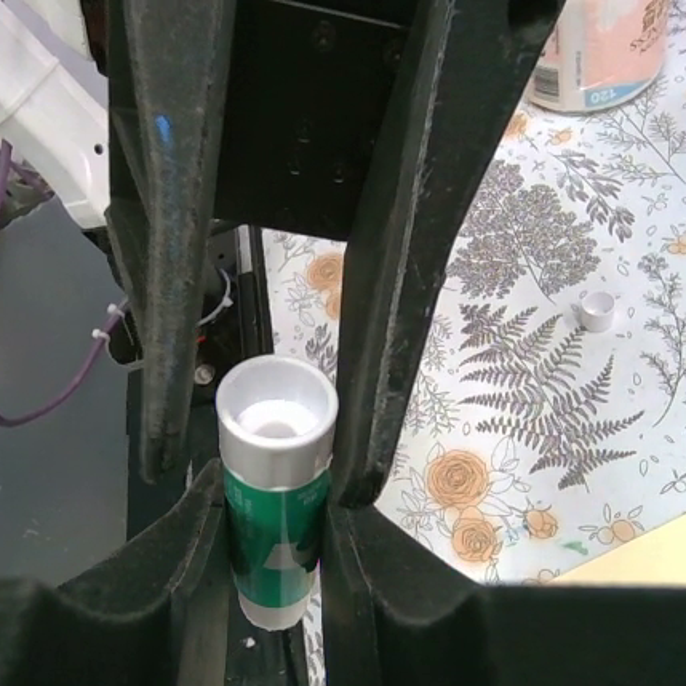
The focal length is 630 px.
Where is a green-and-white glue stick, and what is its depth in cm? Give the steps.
Pixel: (275, 400)
Endpoints: (226, 492), (327, 492)
Span in pixels = 327 - 226 = 101 px
True span ~ 1.8 cm
Depth = focal length * true span / span in pixels = 630 * 1.8 / 101 = 11.2 cm
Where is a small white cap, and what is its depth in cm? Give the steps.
Pixel: (598, 304)
Endpoints: (598, 291), (598, 331)
Span in pixels = 331 - 291 = 40 px
True span ~ 2.8 cm
Depth = focal length * true span / span in pixels = 630 * 2.8 / 40 = 44.1 cm
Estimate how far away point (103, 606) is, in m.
0.067
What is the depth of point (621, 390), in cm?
39.4
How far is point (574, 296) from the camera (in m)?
0.438
